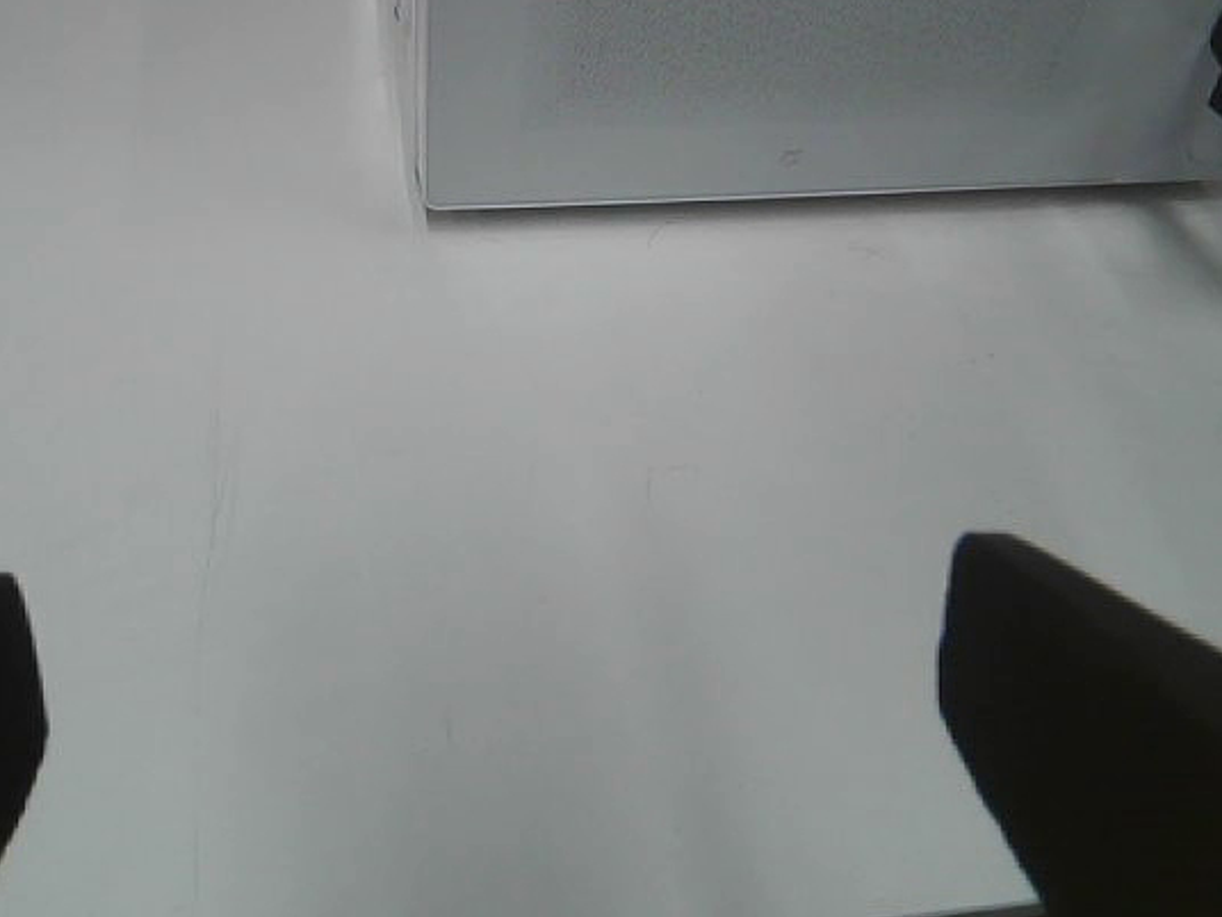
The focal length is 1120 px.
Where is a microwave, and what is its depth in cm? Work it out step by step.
Location: (634, 30)
Opposite edges: (409, 35), (1211, 35)
Size in pixels = 1211 - 409 = 802 px
Actual size ≈ 36.0 cm
Distance = focal length · actual size / size in pixels = 1120 · 36.0 / 802 = 50.3 cm
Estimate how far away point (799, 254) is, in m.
0.540
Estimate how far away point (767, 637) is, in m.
0.404
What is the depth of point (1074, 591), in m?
0.103
